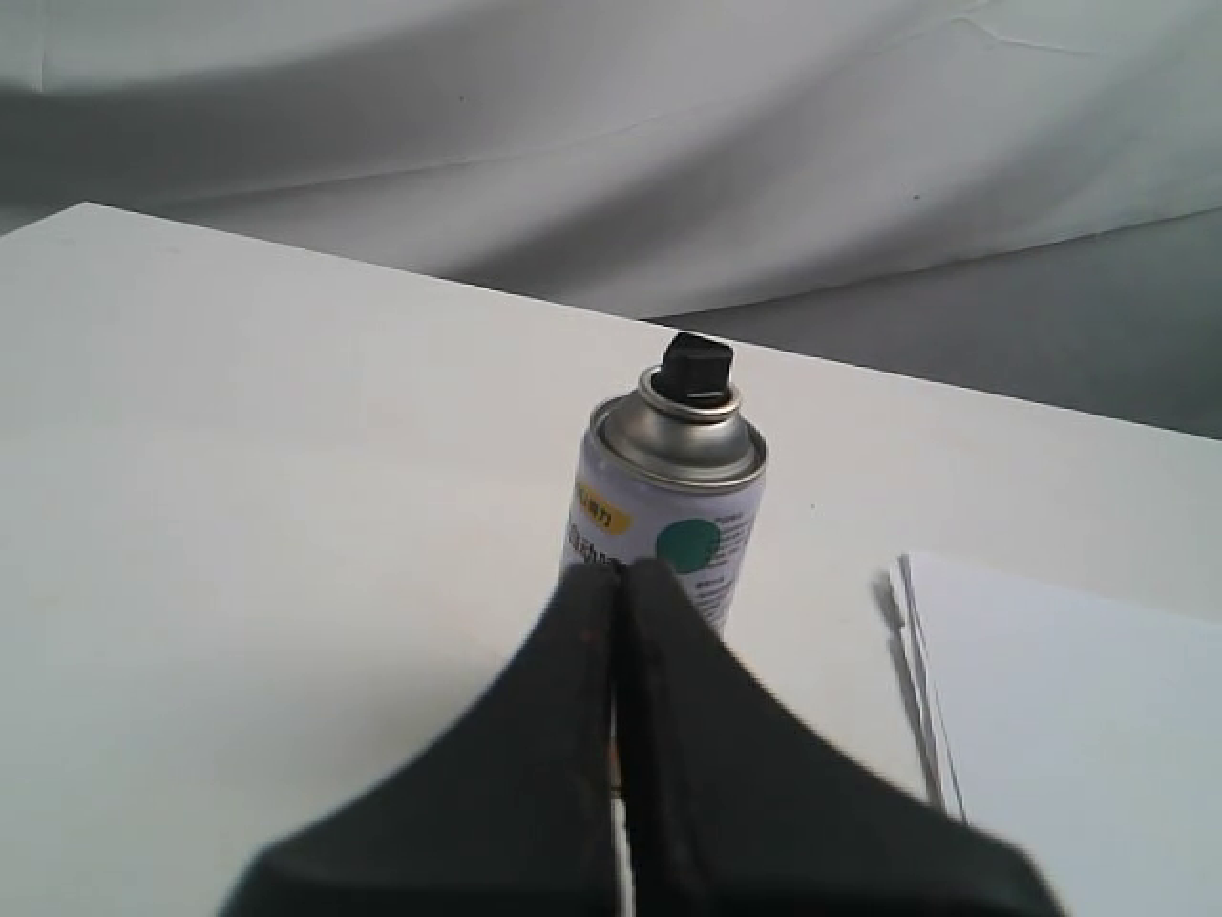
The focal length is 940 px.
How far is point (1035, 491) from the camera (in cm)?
56.8
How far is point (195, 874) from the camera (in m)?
0.285
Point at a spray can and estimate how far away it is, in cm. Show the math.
Position in the image: (673, 459)
Edge pixels: (580, 446), (758, 498)
Apparent size = √((758 - 580)² + (498 - 446)²) = 185 px
Physical size ≈ 5.7 cm
Depth = focal length × physical size / apparent size = 940 × 5.7 / 185 = 29.0 cm
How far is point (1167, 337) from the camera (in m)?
0.954
